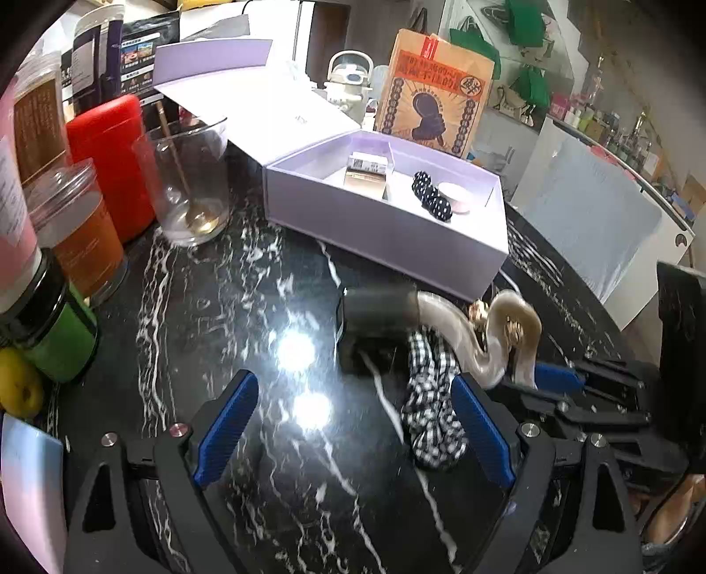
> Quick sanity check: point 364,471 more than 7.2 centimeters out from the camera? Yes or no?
yes
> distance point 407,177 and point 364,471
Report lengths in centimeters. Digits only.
37.9
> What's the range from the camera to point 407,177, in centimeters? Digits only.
37.4
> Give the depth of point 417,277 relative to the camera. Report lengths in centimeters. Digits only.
22.9
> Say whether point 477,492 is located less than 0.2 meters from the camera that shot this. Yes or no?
yes
